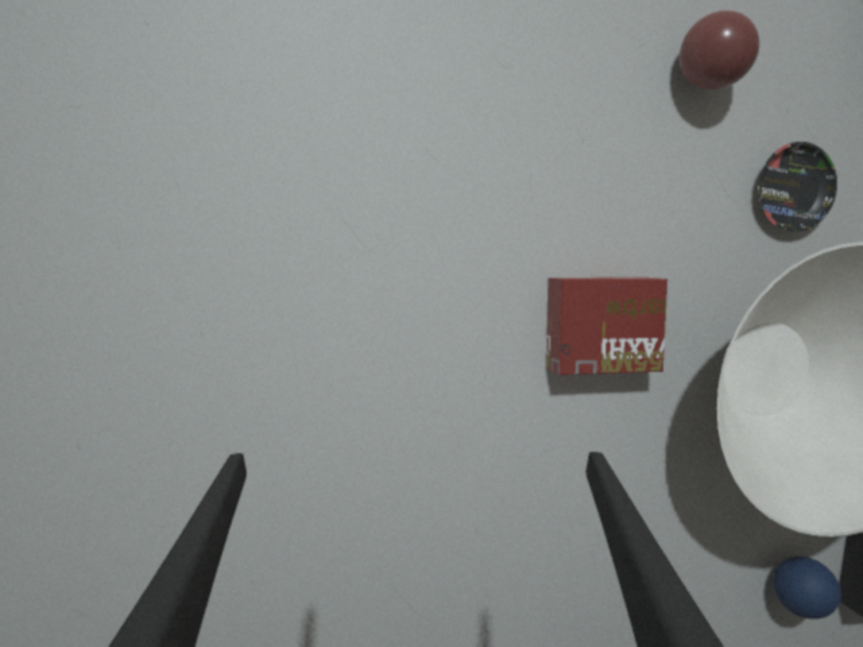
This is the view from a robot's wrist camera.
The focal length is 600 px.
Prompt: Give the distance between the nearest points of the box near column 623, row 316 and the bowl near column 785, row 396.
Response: 3.1 cm.

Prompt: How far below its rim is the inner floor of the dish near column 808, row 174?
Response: 0.7 cm.

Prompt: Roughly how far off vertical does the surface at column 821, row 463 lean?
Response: 37°.

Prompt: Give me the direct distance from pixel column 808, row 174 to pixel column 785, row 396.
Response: 14.9 cm.

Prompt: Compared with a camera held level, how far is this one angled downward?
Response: 78°.

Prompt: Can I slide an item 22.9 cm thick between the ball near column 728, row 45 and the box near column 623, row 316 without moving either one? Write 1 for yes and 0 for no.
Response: 0

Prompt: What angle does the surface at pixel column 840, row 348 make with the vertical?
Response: 37°.

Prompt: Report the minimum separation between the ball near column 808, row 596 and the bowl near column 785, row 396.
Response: 6.3 cm.

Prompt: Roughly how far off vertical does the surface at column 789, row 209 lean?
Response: 90°.

